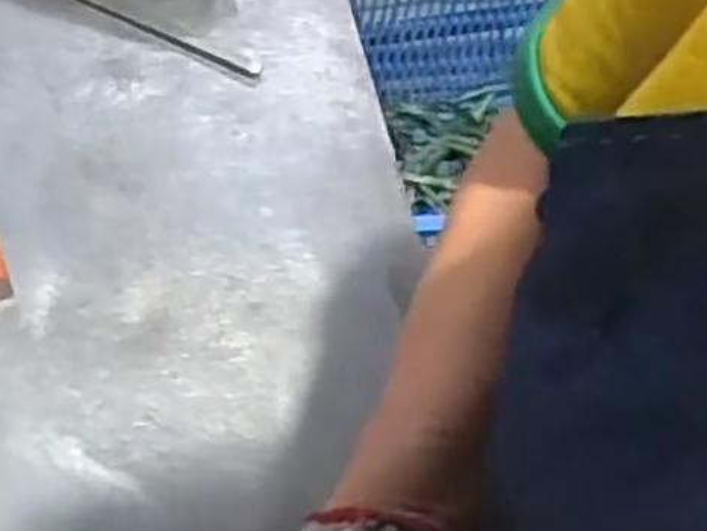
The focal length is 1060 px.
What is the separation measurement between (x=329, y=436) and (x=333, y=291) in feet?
0.300

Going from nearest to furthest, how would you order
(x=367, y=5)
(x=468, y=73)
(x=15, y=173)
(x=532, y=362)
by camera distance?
(x=532, y=362), (x=15, y=173), (x=367, y=5), (x=468, y=73)

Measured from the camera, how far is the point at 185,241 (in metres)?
0.638

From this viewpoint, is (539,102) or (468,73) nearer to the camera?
(539,102)

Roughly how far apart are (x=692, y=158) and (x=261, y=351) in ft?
1.303

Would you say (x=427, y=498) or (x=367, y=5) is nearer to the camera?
(x=427, y=498)

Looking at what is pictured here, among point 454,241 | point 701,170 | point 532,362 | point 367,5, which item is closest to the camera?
point 701,170

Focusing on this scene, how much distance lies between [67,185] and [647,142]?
1.506 feet

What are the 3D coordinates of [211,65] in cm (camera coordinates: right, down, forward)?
(-9.5, -13.5, 70.3)

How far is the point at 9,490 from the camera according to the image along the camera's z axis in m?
0.548

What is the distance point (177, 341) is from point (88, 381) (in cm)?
5.6

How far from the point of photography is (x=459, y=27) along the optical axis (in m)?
1.475

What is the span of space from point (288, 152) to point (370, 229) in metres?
0.074

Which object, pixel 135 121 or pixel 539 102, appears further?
pixel 135 121

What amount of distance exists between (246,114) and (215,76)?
0.120 feet

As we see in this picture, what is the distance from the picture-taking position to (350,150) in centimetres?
68.7

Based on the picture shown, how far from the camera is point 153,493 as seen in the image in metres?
0.560

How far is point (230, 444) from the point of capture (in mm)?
581

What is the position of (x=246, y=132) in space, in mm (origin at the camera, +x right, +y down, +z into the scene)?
(-70, -87, 685)

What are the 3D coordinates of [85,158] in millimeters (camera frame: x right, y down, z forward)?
(-169, -67, 654)

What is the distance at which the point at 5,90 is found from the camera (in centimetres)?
67.4

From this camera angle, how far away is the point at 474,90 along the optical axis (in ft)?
5.153

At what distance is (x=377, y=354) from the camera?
618 mm
